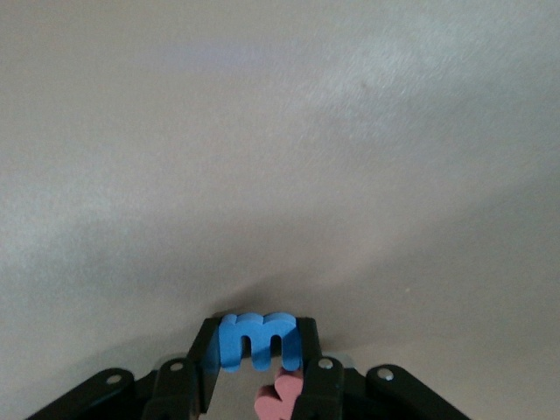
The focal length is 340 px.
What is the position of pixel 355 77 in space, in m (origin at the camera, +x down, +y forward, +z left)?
(-0.058, 0.147, -0.032)

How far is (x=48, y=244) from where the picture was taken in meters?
0.155

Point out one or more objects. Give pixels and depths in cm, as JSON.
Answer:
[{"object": "red letter", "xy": [278, 400], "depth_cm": 15.4}]

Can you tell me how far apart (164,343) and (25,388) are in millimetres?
72

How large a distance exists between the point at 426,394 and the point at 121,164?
0.480ft

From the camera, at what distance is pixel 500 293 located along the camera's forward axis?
15.7 centimetres

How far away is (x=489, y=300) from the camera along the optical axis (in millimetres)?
157

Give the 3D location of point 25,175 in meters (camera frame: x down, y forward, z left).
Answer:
(-0.016, 0.152, 0.116)

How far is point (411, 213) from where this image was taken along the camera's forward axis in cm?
15.3

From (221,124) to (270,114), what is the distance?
22 millimetres

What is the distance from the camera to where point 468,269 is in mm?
155

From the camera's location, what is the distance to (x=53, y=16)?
0.145 meters

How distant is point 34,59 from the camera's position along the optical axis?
0.481ft

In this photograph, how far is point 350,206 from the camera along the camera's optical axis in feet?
0.501
